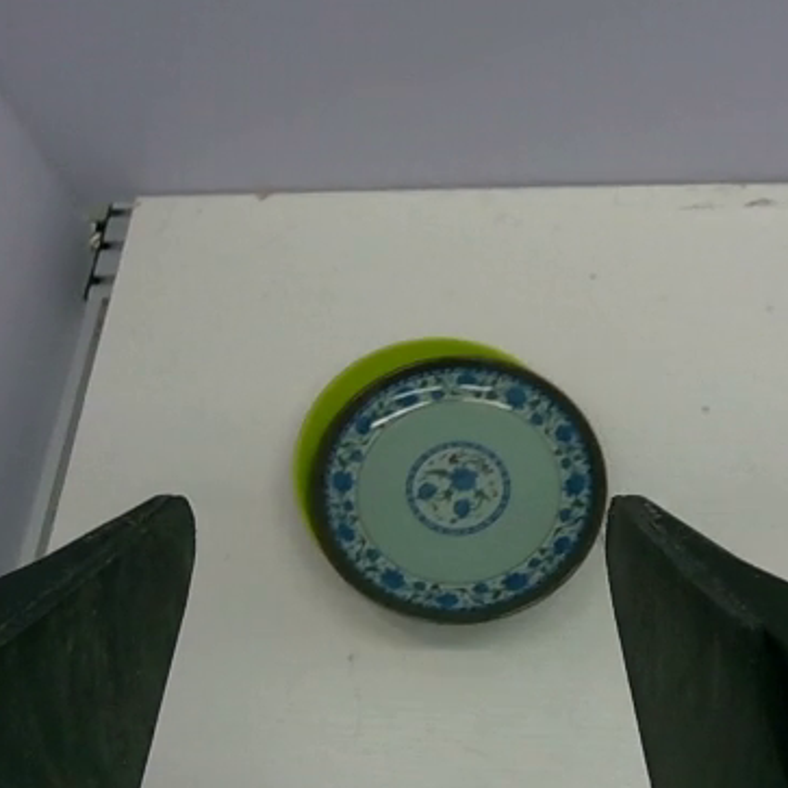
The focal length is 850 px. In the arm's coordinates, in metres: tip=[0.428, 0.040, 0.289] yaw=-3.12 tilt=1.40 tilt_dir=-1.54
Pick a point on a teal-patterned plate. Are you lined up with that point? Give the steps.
Teal-patterned plate: at (463, 491)
Going straight down, the gripper lands at: (472, 754)
Error right in the picture ≈ 0.000 m
Error up in the picture ≈ 0.124 m
Picture right, in the arm's axes = (cos(yaw), sin(yaw)) = (cos(-3.12), sin(-3.12)) = (-1.000, -0.022)
Picture up, in the arm's axes = (-sin(yaw), cos(yaw)) = (0.022, -1.000)
Move = error right × picture right + error up × picture up = 0.000 × (-1.000, -0.022) + 0.124 × (0.022, -1.000) = (0.003, -0.124) m
Goal = tip + move = (0.428, 0.040) + (0.003, -0.124) = (0.431, -0.084) m
Length of the move = √(0.003² + (-0.124)²) = 0.124 m
Lined up (within 0.02 m)? 0.124 ≥ 0.02, so no
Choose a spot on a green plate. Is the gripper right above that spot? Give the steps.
Green plate: at (359, 380)
Going straight down, the gripper lands at: (472, 754)
Error right in the picture ≈ -0.056 m
Error up in the picture ≈ 0.193 m
Picture right, in the arm's axes = (cos(yaw), sin(yaw)) = (cos(-3.12), sin(-3.12)) = (-1.000, -0.022)
Picture up, in the arm's axes = (-sin(yaw), cos(yaw)) = (0.022, -1.000)
Move = error right × picture right + error up × picture up = -0.056 × (-1.000, -0.022) + 0.193 × (0.022, -1.000) = (0.060, -0.192) m
Goal = tip + move = (0.428, 0.040) + (0.060, -0.192) = (0.488, -0.152) m
Length of the move = √(0.060² + (-0.192)²) = 0.201 m
Lined up (within 0.02 m)? 0.201 ≥ 0.02, so no
